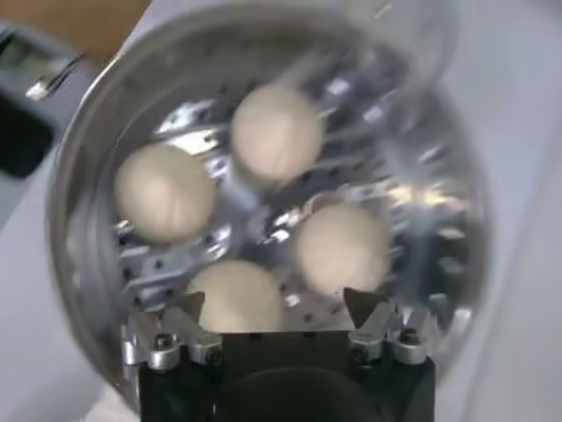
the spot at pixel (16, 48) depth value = 100 centimetres
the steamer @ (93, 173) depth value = 27 centimetres
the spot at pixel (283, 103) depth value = 29 centimetres
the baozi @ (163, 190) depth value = 26 centimetres
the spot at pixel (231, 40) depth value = 30 centimetres
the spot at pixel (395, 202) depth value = 34 centimetres
